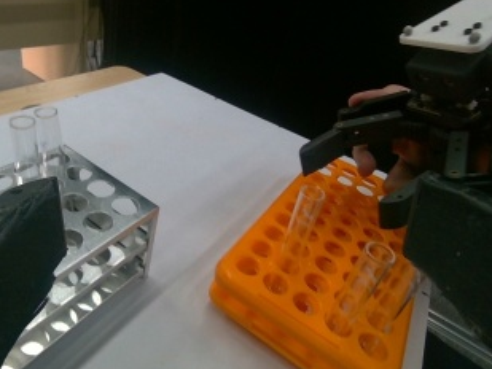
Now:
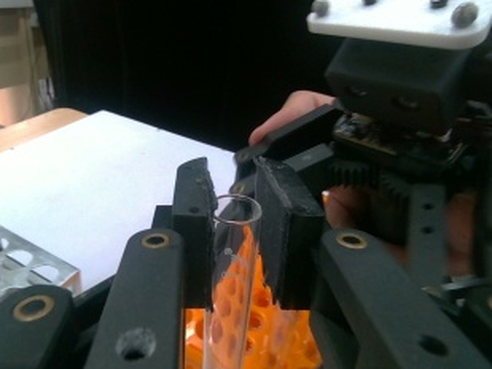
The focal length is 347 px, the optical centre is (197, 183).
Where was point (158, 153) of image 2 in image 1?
[215, 120]
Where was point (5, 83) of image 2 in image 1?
[58, 40]
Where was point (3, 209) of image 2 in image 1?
hidden
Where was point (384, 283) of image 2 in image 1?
on the gripper
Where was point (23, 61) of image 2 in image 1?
[76, 20]
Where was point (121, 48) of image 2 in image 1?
[176, 17]
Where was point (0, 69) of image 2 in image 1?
[54, 25]
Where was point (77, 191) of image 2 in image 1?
[138, 144]
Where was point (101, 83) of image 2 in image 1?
[150, 51]
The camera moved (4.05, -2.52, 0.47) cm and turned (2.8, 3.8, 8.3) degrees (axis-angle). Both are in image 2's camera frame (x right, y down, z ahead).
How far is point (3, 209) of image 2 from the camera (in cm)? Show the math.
In image 1: hidden, so can't triangulate
Depth ≈ 38.4 cm
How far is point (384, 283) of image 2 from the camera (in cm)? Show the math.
In image 1: it moves with the camera, so can't triangulate
Depth ≈ 6.0 cm
